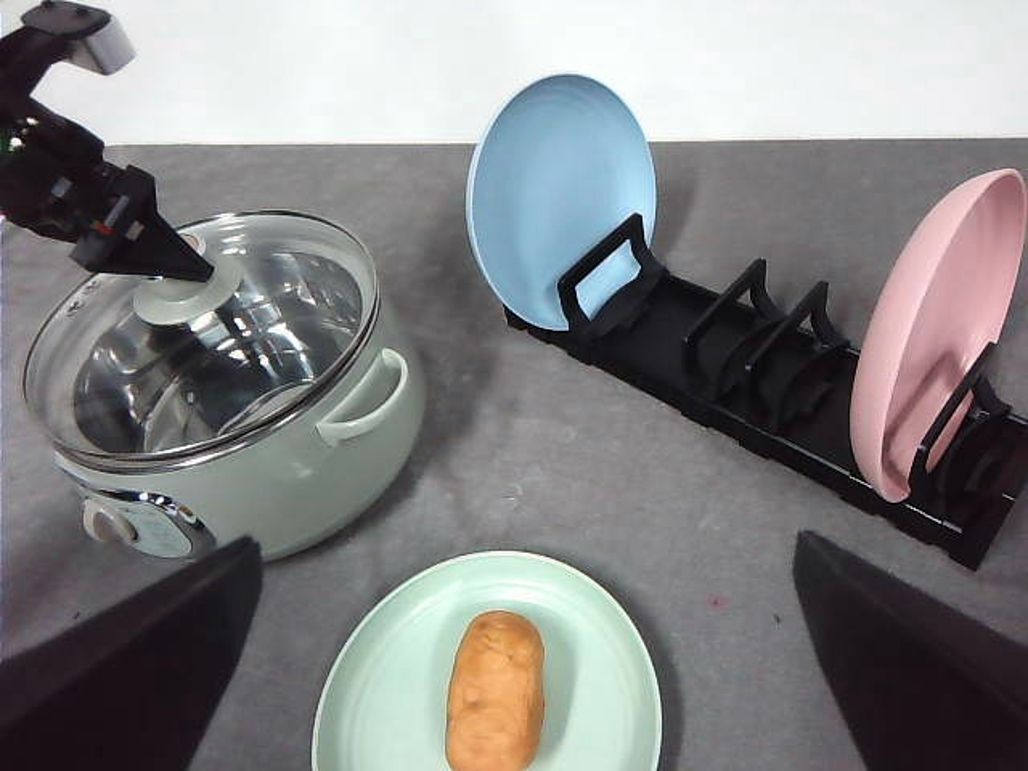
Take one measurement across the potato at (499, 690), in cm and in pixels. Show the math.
Real size: about 5.1 cm
Edge pixels: (448, 690), (542, 690)
Size in pixels = 542 - 448 = 94 px
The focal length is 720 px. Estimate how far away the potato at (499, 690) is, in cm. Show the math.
Depth = focal length * real size / size in pixels = 720 * 5.1 / 94 = 39.1 cm
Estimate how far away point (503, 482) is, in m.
0.546
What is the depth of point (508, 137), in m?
0.553
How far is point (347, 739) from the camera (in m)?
0.428
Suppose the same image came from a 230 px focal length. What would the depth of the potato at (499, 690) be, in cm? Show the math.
Depth = focal length * real size / size in pixels = 230 * 5.1 / 94 = 12.5 cm
